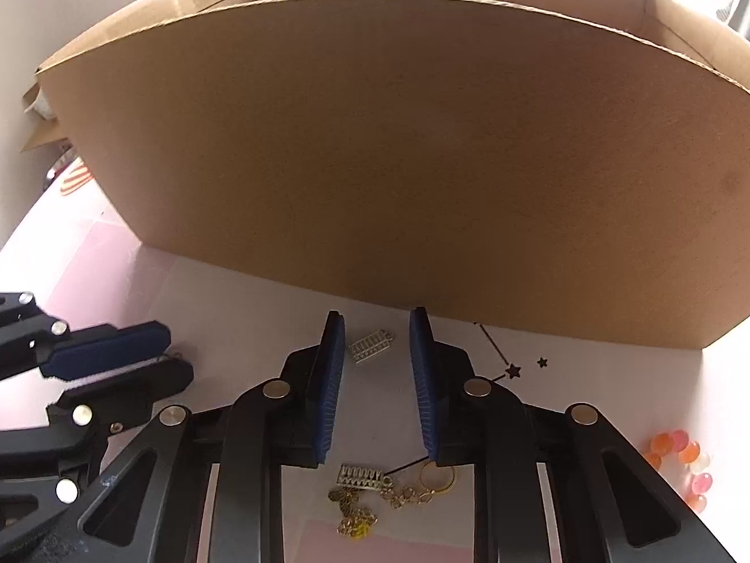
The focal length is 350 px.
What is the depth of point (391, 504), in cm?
8.8
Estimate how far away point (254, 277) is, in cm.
14.6
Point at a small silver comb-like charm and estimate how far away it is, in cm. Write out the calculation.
Position in the image: (370, 348)
Edge pixels: (351, 356), (394, 333)
Apparent span = √((394 − 351)² + (356 − 333)²) = 49 px
True span ≈ 1.7 cm
Distance from the camera = focal length × true span ÷ apparent span = 350 × 1.7 ÷ 49 = 12.1 cm
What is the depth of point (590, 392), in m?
0.10
